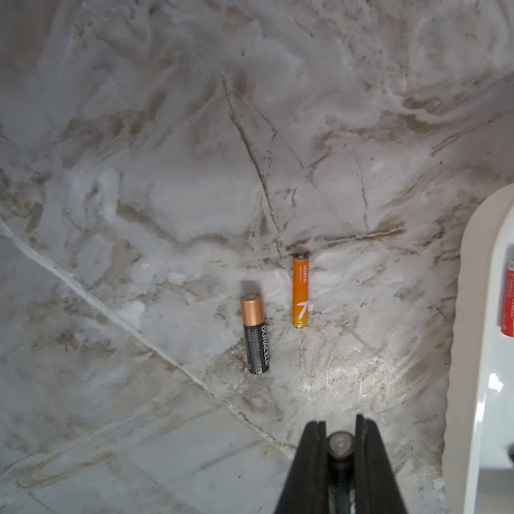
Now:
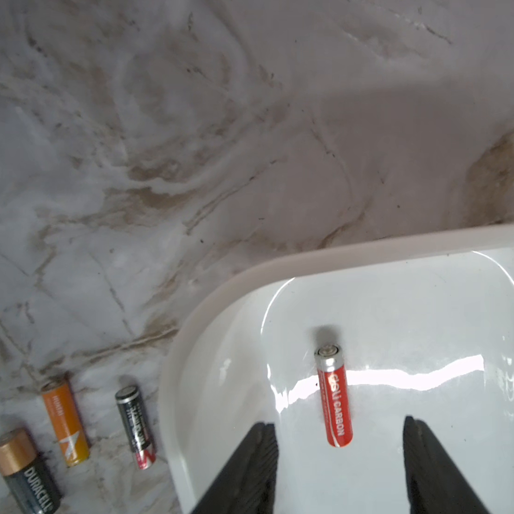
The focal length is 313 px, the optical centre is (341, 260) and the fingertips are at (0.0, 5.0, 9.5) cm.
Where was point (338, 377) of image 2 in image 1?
out of view
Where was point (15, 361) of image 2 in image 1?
[270, 236]
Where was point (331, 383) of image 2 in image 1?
out of view
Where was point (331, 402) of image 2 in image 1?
out of view
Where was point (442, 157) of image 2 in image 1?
out of view
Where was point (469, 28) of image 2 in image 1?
out of view
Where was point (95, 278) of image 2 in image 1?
[353, 178]
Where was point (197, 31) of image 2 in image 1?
[480, 8]
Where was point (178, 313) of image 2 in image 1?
[407, 216]
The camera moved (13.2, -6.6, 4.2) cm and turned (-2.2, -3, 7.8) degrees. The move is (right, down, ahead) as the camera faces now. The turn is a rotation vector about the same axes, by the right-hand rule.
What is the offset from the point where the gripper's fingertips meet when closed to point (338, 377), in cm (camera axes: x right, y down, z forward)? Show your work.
Same point in image 1: out of view, so can't triangulate
Depth by eye ≈ 15.3 cm
Right of the camera ≈ -0.2 cm
Down from the camera ≈ 5.3 cm
From the fingertips = (right, down, depth) − fingertips = (-0.2, 5.3, 15.3) − (0.0, 5.0, 9.5) = (-0.2, 0.3, 5.8) cm
Would the fingertips close on that exact spot? no
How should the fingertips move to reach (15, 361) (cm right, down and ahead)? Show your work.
Same point in image 1: (270, 236)
Lens distortion: small
Without the rotation = (270, 236) rotated by (2.2, 3, -7.8) degrees = (283, 233)
Disparity in x = 283 − 15 = 268 px
Pixels from centre = 283 − 341 = -58 px
Depth = (focal length × move right − pixels from centre × move ahead) / disparity = (313 × 13.2 − (-58) × 4.2) / 268 = (4131.6 − (-243.6)) / 268 = 4375.2 / 268 = 16.3 cm
Right of the camera ≈ -17.0 cm
Down from the camera ≈ 4.9 cm
From the fingertips = (right, down, depth) − fingertips = (-17.0, 4.9, 16.3) − (0.0, 5.0, 9.5) = (-17.0, -0.1, 6.8) cm
Would the fingertips close on that exact spot? no
